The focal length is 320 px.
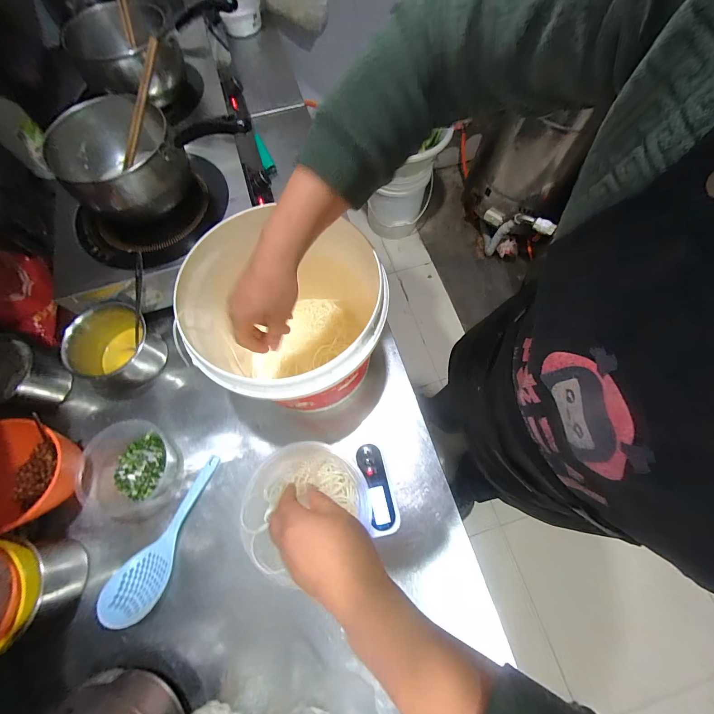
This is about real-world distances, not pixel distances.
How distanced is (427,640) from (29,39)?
154.8 centimetres

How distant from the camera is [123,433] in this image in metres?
0.540

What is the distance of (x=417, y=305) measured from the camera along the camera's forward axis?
1536mm

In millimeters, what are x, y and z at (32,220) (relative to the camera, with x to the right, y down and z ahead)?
(-742, -312, 726)

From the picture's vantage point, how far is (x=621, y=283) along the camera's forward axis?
0.197 metres

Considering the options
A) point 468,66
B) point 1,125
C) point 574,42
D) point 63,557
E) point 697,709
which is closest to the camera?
point 574,42

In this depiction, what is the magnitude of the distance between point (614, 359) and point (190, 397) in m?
0.649

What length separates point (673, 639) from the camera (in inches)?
37.69

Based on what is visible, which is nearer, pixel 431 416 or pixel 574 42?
pixel 574 42

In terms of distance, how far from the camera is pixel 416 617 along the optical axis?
0.775 feet

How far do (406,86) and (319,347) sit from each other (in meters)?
0.408

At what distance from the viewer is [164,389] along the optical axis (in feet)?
2.044

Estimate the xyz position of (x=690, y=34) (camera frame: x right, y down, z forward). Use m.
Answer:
(0.147, -0.142, 0.140)

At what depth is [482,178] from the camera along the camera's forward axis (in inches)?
61.08

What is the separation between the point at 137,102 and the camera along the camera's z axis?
53.6 centimetres

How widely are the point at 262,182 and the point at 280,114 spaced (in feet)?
1.131

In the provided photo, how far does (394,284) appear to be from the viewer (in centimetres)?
156.4

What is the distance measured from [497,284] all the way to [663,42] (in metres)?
1.544

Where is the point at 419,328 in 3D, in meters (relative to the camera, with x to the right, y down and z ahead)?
(0.292, -0.134, 1.481)

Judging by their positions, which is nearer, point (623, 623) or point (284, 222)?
point (284, 222)

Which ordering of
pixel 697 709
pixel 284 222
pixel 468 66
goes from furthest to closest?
1. pixel 697 709
2. pixel 284 222
3. pixel 468 66

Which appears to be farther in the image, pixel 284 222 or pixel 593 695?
pixel 593 695

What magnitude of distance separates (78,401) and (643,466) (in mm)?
838
